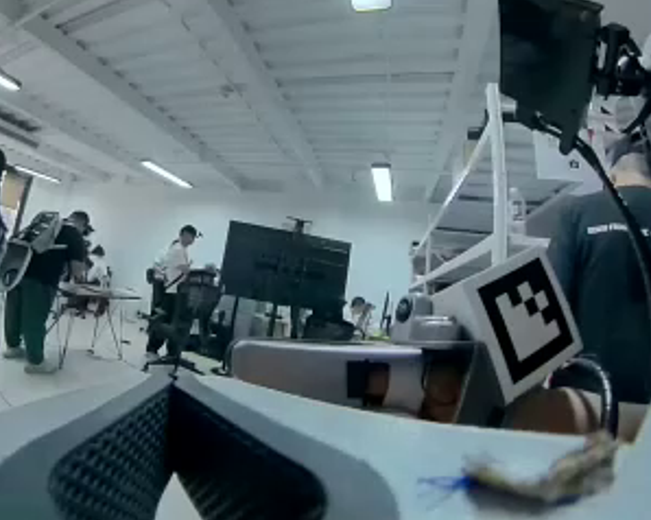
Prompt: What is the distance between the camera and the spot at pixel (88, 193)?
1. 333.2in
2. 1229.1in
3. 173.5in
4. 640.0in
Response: 3.

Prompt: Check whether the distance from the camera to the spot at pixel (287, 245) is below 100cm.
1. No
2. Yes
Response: 1.

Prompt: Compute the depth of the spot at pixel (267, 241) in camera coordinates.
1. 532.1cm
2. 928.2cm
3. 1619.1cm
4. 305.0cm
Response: 4.

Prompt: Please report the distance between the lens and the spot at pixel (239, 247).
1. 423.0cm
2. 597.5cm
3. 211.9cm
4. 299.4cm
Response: 4.

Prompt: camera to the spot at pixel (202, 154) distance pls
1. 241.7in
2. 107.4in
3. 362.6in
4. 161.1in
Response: 4.

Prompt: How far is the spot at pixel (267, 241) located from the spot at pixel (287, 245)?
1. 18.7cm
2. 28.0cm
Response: 1.

